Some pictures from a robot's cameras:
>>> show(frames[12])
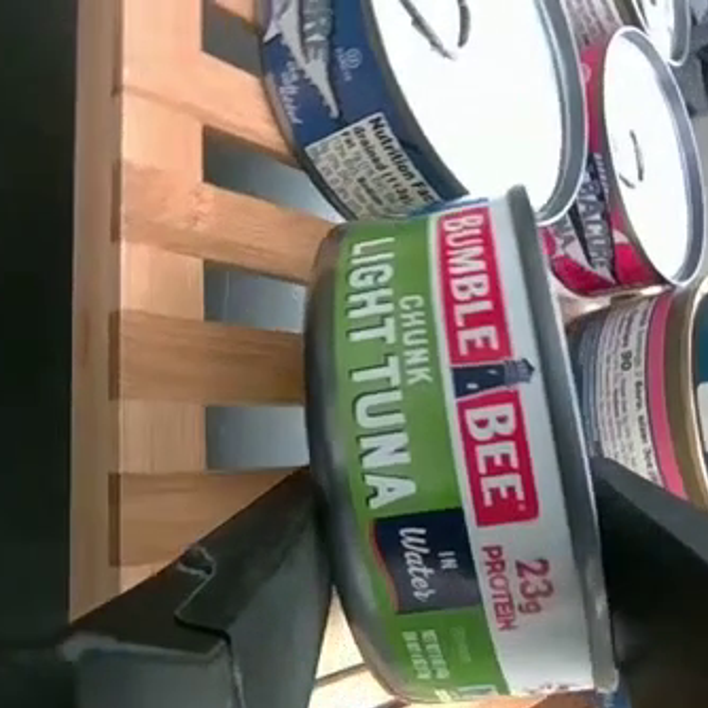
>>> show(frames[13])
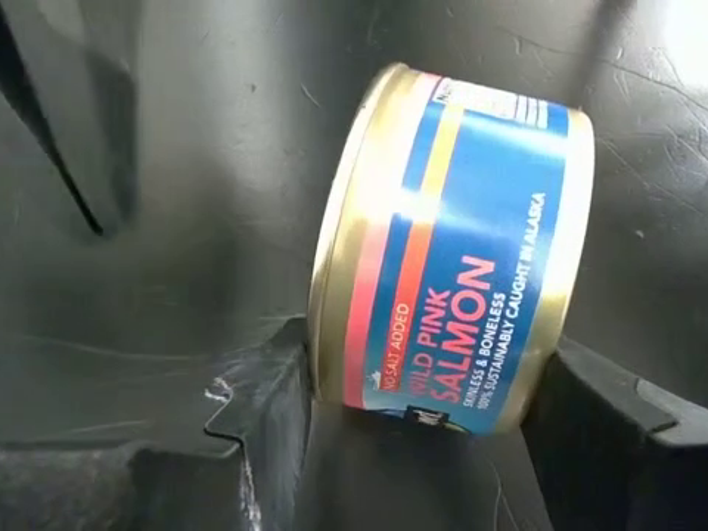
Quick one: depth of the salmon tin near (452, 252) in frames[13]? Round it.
The salmon tin near (452, 252) in frames[13] appears at a camera distance of 3 inches.
